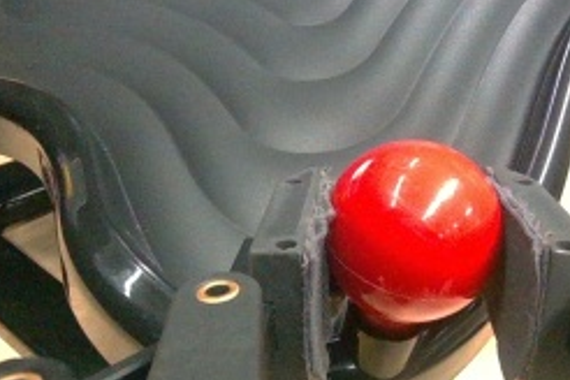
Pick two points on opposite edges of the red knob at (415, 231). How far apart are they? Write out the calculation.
Actual size: about 3.3 cm
Endpoints: (415, 140), (415, 323)
Size in pixels = 323 - 140 = 183 px
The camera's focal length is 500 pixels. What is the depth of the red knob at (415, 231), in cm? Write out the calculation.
Distance = focal length * actual size / size in pixels = 500 * 3.3 / 183 = 9.0 cm
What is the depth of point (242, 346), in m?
0.06
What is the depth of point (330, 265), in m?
0.09
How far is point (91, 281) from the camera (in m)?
0.10
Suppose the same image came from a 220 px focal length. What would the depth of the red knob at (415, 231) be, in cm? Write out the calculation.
Distance = focal length * actual size / size in pixels = 220 * 3.3 / 183 = 4.0 cm
